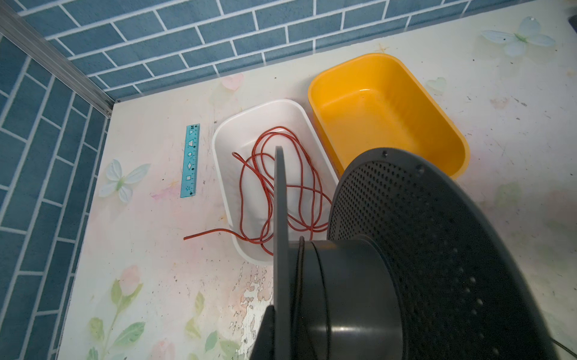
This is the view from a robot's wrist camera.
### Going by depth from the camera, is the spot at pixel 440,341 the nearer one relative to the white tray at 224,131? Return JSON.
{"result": true}

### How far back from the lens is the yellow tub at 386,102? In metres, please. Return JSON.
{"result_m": 0.382}

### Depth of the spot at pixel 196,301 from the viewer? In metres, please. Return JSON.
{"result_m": 0.323}

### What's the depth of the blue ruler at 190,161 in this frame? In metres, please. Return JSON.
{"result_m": 0.415}

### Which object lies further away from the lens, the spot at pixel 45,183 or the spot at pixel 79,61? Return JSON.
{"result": "spot at pixel 79,61"}

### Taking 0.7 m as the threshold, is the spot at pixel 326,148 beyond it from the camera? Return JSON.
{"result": false}

